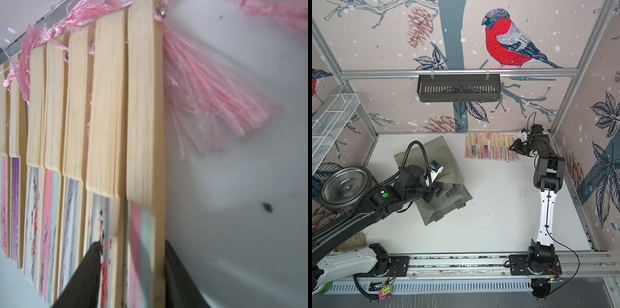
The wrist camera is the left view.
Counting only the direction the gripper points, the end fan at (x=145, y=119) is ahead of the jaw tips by 2.6 cm.
